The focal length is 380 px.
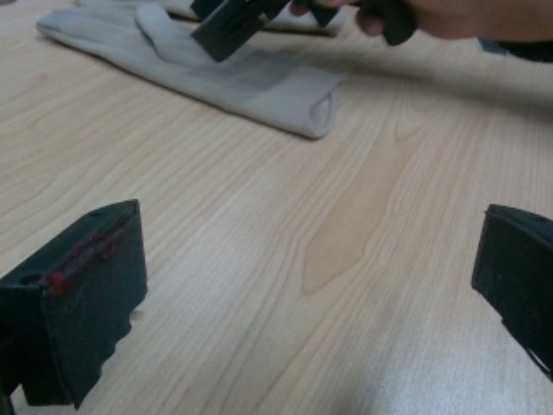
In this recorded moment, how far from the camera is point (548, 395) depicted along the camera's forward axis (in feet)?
0.411

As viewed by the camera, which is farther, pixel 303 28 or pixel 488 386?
pixel 303 28

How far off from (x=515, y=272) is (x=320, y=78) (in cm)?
21.4

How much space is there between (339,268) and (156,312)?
0.241 ft

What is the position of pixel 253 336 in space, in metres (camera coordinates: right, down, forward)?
(-0.008, 0.045, 0.131)

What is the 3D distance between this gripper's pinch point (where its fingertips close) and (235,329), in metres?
0.046

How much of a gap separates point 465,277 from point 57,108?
0.239 m

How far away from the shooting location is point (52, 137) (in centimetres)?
20.2

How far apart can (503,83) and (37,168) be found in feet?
1.119

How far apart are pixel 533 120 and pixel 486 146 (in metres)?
0.064

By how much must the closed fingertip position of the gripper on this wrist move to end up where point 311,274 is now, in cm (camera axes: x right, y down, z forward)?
(0.5, 1.9, 3.9)

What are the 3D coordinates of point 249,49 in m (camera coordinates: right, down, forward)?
(-0.021, -0.122, 0.289)

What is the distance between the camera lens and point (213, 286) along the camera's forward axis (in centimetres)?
14.4

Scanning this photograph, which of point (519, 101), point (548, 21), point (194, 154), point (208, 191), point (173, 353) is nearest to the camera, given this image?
point (173, 353)

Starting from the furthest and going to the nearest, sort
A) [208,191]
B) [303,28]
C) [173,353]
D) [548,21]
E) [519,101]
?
[303,28]
[519,101]
[548,21]
[208,191]
[173,353]

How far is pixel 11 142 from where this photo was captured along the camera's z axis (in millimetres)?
196

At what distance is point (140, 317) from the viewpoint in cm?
13.2

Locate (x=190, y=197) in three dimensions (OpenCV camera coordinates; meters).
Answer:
(-0.041, -0.005, 0.178)

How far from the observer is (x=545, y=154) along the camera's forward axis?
234mm

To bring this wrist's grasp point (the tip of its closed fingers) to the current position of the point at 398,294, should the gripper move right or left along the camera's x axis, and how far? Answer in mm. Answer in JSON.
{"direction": "right", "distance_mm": 39}

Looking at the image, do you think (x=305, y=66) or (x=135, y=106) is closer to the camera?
(x=135, y=106)

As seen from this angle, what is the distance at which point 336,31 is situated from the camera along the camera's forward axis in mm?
349

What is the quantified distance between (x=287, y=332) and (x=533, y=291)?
79 millimetres

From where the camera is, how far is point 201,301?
13.9 cm

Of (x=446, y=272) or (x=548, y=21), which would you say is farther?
(x=548, y=21)

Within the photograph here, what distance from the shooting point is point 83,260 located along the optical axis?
0.220 feet

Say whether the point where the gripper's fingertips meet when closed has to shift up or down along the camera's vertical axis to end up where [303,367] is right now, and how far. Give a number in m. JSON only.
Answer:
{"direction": "down", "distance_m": 0.046}
